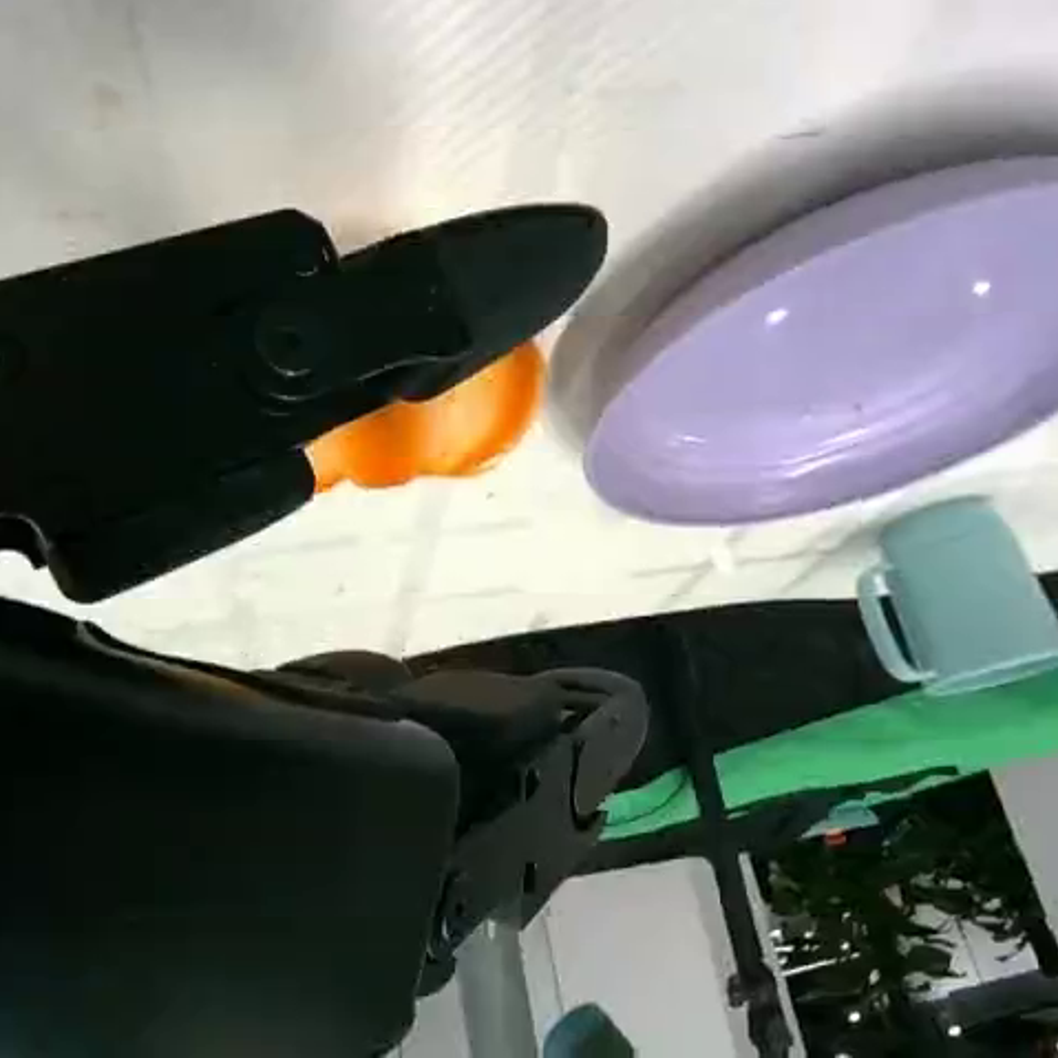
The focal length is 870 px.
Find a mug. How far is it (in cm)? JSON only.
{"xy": [981, 626], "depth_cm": 46.2}
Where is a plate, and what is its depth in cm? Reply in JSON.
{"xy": [922, 319], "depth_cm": 30.8}
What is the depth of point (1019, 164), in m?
0.218
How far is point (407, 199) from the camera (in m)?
0.213
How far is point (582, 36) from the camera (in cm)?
18.0
